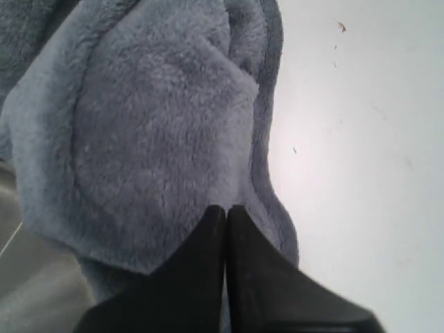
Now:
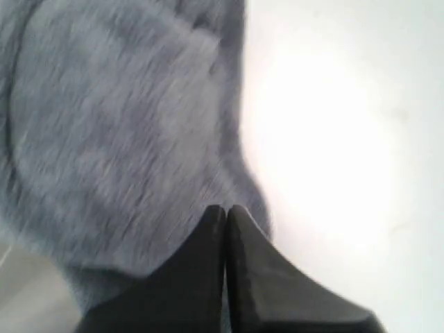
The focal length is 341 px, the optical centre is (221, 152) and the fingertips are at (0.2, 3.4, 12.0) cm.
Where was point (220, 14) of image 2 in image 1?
[259, 61]
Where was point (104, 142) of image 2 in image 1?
[166, 160]
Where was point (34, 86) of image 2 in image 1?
[100, 103]
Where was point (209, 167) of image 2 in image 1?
[244, 190]
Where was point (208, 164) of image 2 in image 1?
[243, 186]
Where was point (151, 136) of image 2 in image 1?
[208, 160]
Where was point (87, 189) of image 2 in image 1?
[148, 201]
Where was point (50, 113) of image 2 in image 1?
[115, 129]
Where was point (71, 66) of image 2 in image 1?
[138, 91]
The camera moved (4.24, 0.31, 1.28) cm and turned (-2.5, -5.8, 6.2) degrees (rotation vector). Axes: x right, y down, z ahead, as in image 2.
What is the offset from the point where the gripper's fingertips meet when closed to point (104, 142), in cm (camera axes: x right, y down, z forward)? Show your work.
Same point in image 1: (166, 160)
Lens distortion: small
Corrected for the turn = (166, 160) rotated by (2.5, 5.8, -6.2) degrees = (201, 149)
Parallax in x = 201 − 104 = 97 px
Pixels from centre = 201 − 221 = -20 px
Depth = (focal length × move right − pixels from centre × move ahead) / parallax = (341 × 4.24 − (-20) × 1.28) / 97 = (1445.84 − (-25.6)) / 97 = 1471.44 / 97 = 15.2 cm
Right of the camera = (x − centre x) × depth / focal length = (104 − 221) × 15.2 / 341 = -5.2 cm
Down from the camera = (y − centre y) × depth / focal length = (142 − 152) × 15.2 / 341 = -0.4 cm
Offset = (right, down, depth) − fingertips = (-5.2, -0.4, 15.2) − (0.2, 3.4, 12.0) = (-5.4, -3.8, 3.2) cm
If I closed now, would that point be between the fingertips? no
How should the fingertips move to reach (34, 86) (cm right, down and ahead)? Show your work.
Same point in image 1: (100, 103)
Lens distortion: small
Corrected for the turn = (100, 103) rotated by (2.5, 5.8, -6.2) degrees = (132, 101)
Parallax in x = 132 − 34 = 98 px
Pixels from centre = 132 − 221 = -89 px
Depth = (focal length × move right − pixels from centre × move ahead) / parallax = (341 × 4.24 − (-89) × 1.28) / 98 = (1445.84 − (-113.92)) / 98 = 1559.76 / 98 = 15.9 cm
Right of the camera = (x − centre x) × depth / focal length = (34 − 221) × 15.9 / 341 = -8.7 cm
Down from the camera = (y − centre y) × depth / focal length = (86 − 152) × 15.9 / 341 = -3.1 cm
Offset = (right, down, depth) − fingertips = (-8.7, -3.1, 15.9) − (0.2, 3.4, 12.0) = (-8.9, -6.5, 3.9) cm
If I closed now, would that point be between the fingertips? no
